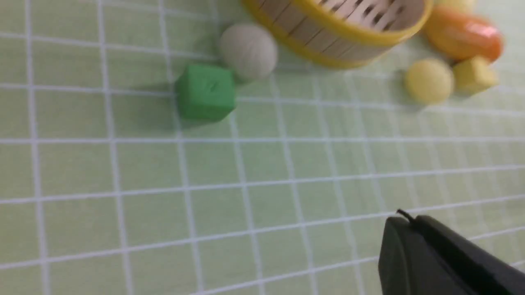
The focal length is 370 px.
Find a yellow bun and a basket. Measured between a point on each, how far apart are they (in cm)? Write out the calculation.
Yellow bun: pixel (429, 78), depth: about 44.9 cm
Basket: pixel (339, 32), depth: about 33.6 cm
Difference in the image plane: about 13.2 cm
Depth difference = 44.9 - 33.6 = 11.3 cm
Distance = sqrt(difference in the image plane^2 + depth difference^2) = sqrt(13.2^2 + 11.3^2) = 17.4 cm
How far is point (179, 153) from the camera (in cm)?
29.0
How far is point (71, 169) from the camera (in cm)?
24.9
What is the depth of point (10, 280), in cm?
21.4
